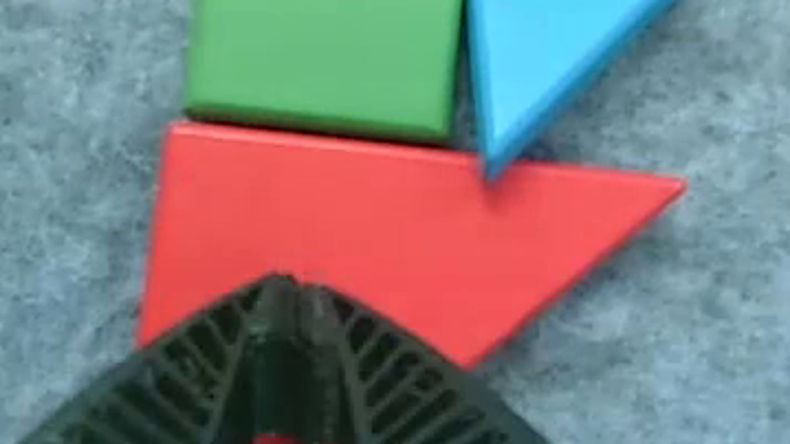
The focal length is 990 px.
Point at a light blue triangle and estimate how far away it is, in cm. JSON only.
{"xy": [560, 5], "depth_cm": 12.8}
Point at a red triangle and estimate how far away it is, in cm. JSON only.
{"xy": [456, 253], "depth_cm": 12.6}
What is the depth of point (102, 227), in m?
0.13
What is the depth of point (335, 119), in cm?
12.9
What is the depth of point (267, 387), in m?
0.11
